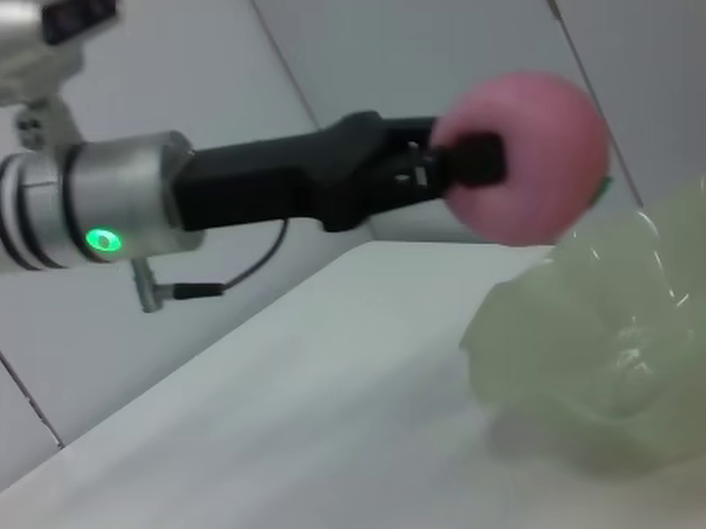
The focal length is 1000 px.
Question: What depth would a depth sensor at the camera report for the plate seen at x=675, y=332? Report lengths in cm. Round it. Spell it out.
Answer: fifty-three centimetres

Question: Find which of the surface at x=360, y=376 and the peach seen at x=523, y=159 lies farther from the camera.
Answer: the surface at x=360, y=376

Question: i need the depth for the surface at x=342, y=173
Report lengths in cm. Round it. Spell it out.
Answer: forty-three centimetres

